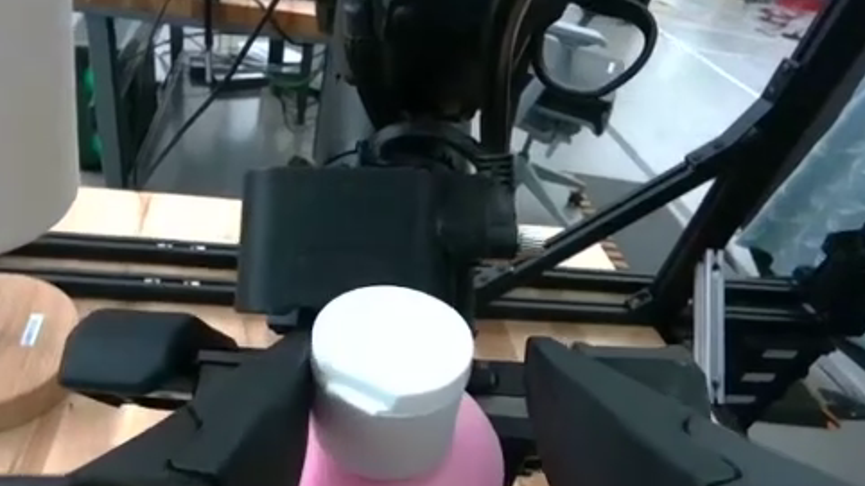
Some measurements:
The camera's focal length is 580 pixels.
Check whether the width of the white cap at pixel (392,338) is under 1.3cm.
No
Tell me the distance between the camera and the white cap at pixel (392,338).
10cm
